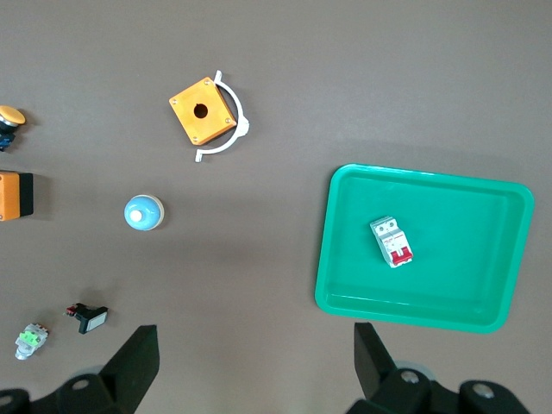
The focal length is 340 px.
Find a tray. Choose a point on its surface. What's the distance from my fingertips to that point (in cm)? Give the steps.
Where the fingertips would meet: pixel (256, 329), depth ≈ 16.4 cm
Tray: pixel (464, 224), depth ≈ 57.1 cm
Forward = object depth − fingertip depth = 57.1 − 16.4 = 40.7 cm
Right of the fingertips ≈ 33.2 cm
Down from the fingertips ≈ -3.2 cm
Straight-line distance = √(forward² + right² + down²) = √(40.7² + 33.2² + (-3.2)²) = 52.6 cm
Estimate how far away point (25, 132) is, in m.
0.586
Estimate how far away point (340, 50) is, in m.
0.538
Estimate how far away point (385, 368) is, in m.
0.113
